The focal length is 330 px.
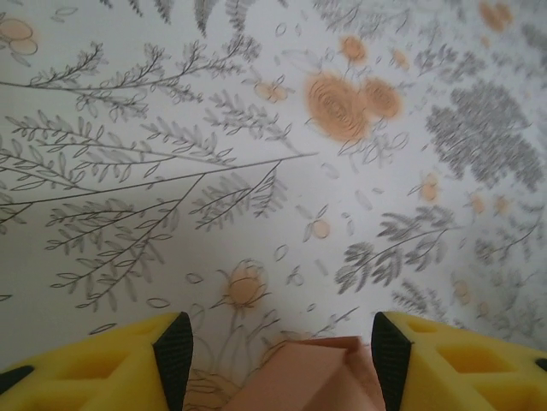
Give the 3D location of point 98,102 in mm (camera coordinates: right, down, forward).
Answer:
(-72, -42, 134)

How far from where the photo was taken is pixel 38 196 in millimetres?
114

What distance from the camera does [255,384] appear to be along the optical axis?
12.0 centimetres

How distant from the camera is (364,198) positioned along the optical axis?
183mm

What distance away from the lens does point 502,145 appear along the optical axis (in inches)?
10.68

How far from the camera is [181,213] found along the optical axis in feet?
0.441

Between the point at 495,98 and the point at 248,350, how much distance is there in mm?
304

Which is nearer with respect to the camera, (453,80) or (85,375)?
(85,375)

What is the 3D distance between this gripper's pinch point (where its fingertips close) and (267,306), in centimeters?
4.5

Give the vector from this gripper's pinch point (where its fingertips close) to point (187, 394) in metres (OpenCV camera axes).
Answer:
(-0.033, 0.031, 0.021)

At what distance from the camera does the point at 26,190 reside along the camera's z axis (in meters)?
0.113

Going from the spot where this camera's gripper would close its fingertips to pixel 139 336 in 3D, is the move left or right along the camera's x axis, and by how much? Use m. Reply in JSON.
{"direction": "left", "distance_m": 0.033}

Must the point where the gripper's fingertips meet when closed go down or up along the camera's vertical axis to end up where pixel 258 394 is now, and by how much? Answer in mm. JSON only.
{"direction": "down", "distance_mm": 30}

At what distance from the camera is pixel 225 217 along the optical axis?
0.142m

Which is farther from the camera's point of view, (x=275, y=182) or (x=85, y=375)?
(x=275, y=182)

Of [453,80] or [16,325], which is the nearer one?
[16,325]

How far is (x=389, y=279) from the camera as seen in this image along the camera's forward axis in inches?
6.78

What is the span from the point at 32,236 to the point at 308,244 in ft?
0.354

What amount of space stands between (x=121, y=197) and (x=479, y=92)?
298 millimetres

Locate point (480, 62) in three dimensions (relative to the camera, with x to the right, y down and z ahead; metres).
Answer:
(0.189, -0.133, 0.305)

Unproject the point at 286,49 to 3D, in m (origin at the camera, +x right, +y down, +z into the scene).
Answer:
(0.006, -0.091, 0.193)

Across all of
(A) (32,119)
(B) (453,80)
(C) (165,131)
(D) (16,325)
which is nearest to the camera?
(D) (16,325)

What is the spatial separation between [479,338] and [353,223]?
0.104 meters

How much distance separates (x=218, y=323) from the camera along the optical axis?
0.127 m

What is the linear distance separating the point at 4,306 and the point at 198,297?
0.195ft

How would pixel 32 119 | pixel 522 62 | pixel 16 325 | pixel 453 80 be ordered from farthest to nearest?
pixel 522 62 → pixel 453 80 → pixel 32 119 → pixel 16 325

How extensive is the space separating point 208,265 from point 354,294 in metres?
0.072
